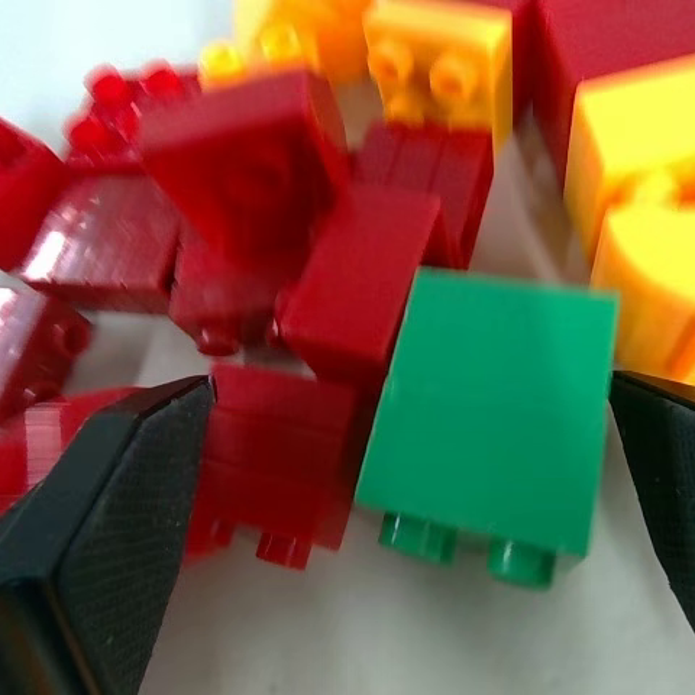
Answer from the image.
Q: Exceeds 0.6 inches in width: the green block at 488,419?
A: Yep.
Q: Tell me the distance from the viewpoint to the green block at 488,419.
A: About 8.1 centimetres.
